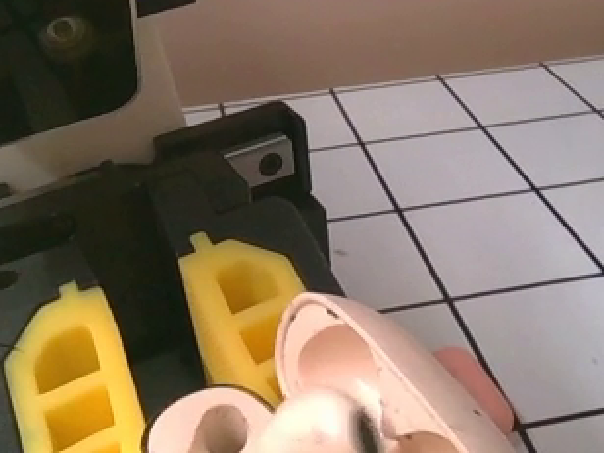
[INFO] farther from camera (the point at x=544, y=132 vs the point at x=157, y=179): The point at x=544, y=132
[INFO] the point at x=497, y=38 depth estimate: 79 centimetres
[INFO] the point at x=318, y=140 behind the point at x=287, y=212 (depth): 47 centimetres
[INFO] nearer to lens (the point at x=289, y=146 / the point at x=120, y=202): The point at x=120, y=202
[INFO] the point at x=120, y=202 to the point at x=318, y=140 straight line: 48 centimetres
